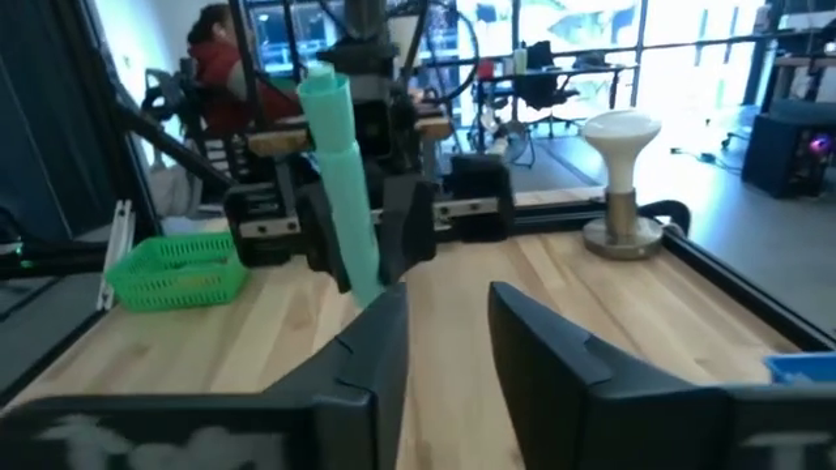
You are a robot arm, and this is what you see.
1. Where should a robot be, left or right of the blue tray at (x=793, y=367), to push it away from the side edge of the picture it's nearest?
right
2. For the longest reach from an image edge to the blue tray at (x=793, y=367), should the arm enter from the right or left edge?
left
